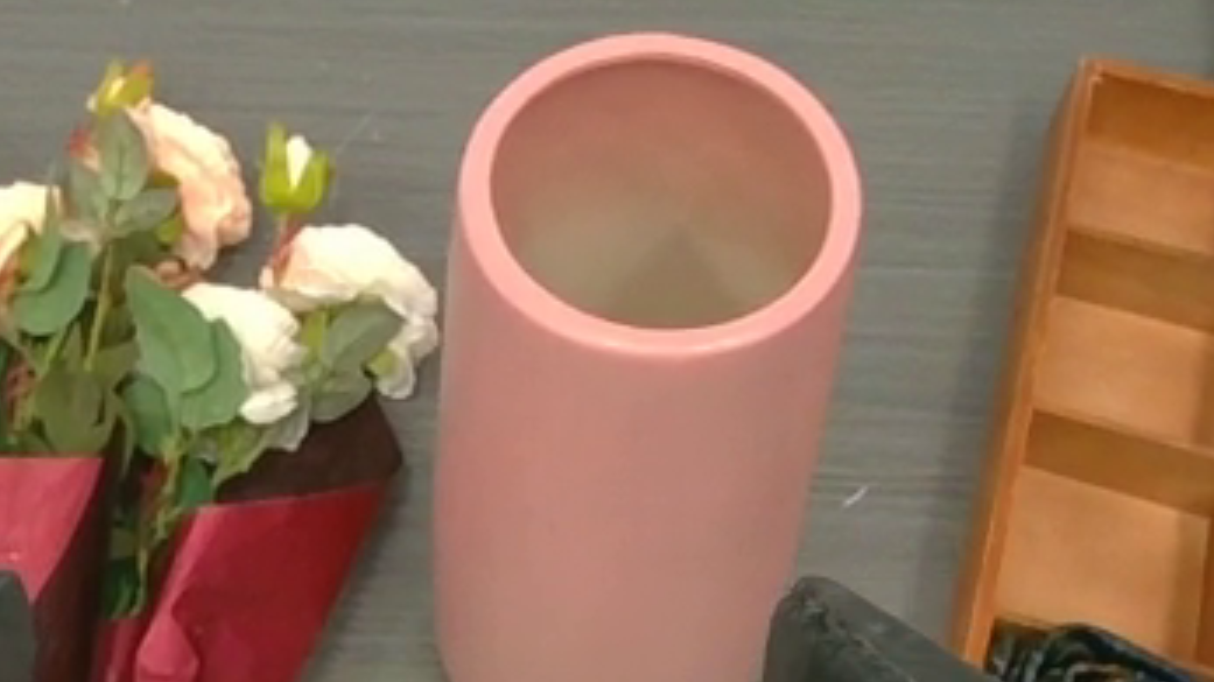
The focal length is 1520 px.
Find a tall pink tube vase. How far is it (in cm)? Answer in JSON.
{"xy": [655, 183], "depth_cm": 38.1}
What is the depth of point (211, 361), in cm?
57.1
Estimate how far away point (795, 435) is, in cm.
36.6
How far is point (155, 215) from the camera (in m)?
0.615
